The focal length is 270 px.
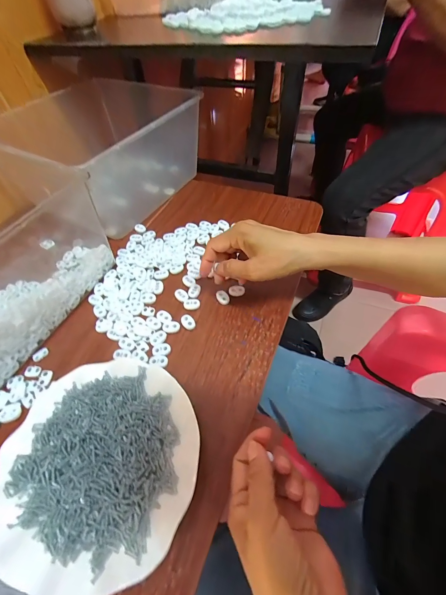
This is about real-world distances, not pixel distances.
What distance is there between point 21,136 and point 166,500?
0.67 metres

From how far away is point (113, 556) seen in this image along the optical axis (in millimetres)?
212

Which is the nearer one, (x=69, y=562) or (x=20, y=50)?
(x=69, y=562)

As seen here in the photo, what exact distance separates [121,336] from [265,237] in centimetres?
21.9

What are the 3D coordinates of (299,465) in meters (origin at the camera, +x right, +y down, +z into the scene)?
(0.125, 0.273, 0.435)

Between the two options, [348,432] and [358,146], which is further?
[358,146]

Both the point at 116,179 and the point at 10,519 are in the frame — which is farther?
the point at 116,179

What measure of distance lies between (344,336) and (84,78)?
949 mm

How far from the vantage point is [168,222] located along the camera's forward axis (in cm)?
50.0

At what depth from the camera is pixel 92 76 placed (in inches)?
22.04

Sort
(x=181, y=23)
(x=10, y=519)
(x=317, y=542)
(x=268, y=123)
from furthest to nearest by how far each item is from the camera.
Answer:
1. (x=268, y=123)
2. (x=181, y=23)
3. (x=10, y=519)
4. (x=317, y=542)

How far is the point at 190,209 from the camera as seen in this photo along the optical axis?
50.7 centimetres

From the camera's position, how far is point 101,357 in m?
0.33

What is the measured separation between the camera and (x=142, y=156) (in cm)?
60.3

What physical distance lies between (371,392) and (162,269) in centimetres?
35.3

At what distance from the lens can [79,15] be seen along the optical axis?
486 mm

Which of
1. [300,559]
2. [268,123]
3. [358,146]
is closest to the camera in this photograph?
[300,559]

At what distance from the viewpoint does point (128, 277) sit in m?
0.41

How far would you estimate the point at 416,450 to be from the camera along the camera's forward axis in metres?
0.33

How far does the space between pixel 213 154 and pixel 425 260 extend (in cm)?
155.1

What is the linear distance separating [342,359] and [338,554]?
59.4 centimetres

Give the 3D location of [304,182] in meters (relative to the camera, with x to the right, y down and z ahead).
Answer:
(0.415, -0.586, 1.365)

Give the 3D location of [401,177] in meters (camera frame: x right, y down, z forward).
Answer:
(0.393, -0.264, 0.590)
